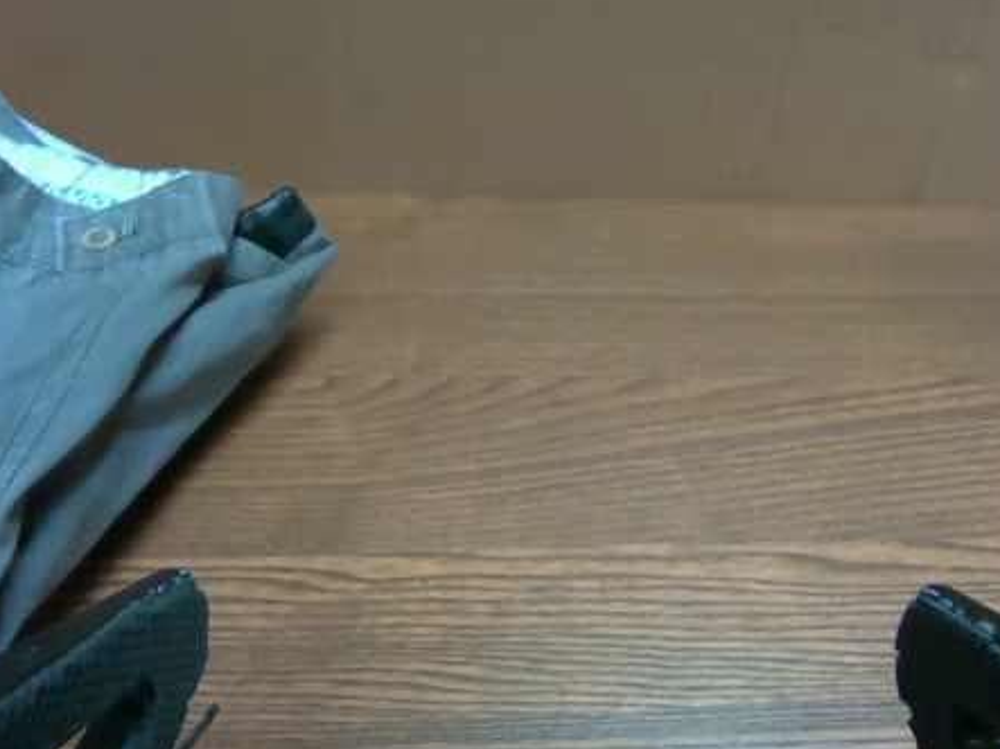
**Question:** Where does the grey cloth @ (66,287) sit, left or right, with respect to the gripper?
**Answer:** left

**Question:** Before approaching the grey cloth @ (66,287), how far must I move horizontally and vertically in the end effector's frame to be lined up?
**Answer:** 19.4 centimetres left / 3.1 centimetres down

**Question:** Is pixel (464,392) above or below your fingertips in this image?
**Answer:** above

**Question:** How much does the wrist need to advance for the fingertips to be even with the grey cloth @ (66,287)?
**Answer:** approximately 19.9 centimetres

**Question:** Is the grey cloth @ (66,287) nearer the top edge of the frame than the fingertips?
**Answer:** yes

